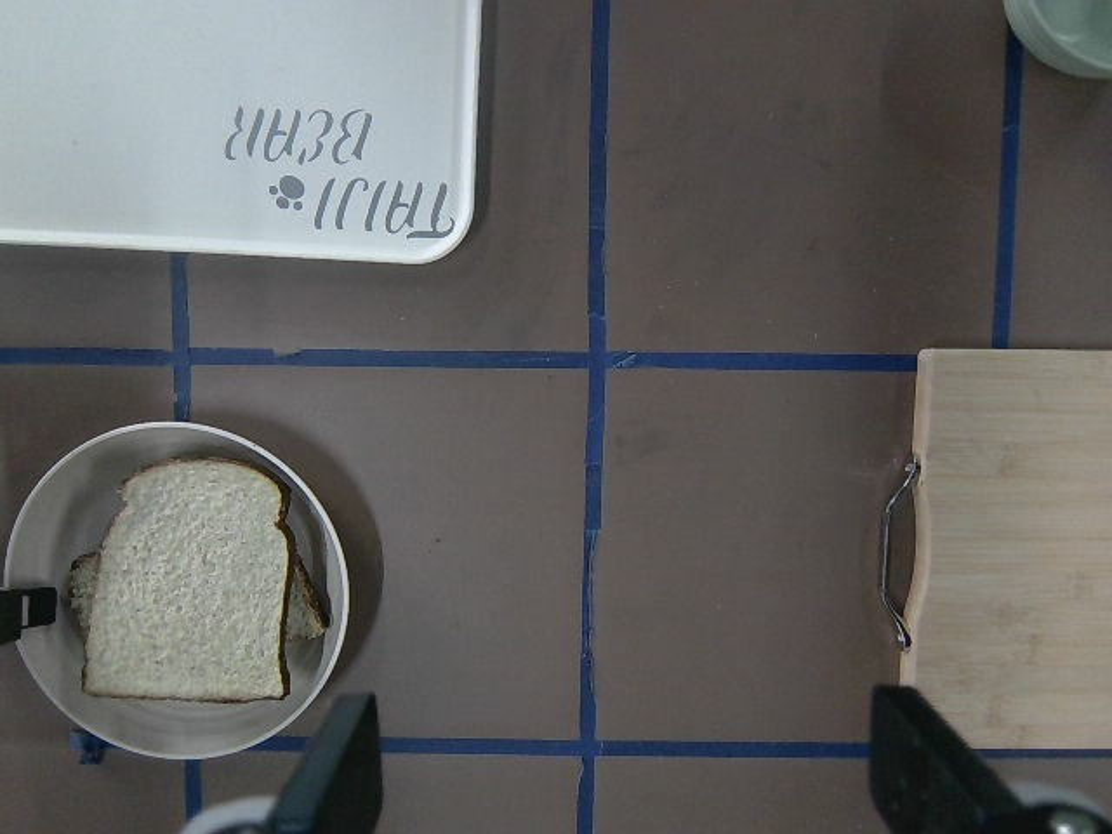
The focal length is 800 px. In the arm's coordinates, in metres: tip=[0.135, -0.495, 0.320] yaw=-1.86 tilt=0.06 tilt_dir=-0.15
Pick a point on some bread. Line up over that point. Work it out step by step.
Bread: at (195, 563)
Where the gripper would land: (586, 496)
Error right in the picture ≈ -0.219 m
Error up in the picture ≈ -0.030 m
Picture right, in the arm's axes = (cos(yaw), sin(yaw)) = (cos(-1.86), sin(-1.86)) = (-0.285, -0.958)
Picture up, in the arm's axes = (-sin(yaw), cos(yaw)) = (0.958, -0.285)
Move = error right × picture right + error up × picture up = -0.219 × (-0.285, -0.958) + (-0.030) × (0.958, -0.285) = (0.034, 0.218) m
Target = tip + move = (0.135, -0.495) + (0.034, 0.218) = (0.169, -0.277) m
Distance to move = √(0.034² + 0.218²) = 0.221 m
Already lined up (within 0.02 m)? 0.221 ≥ 0.02, so no
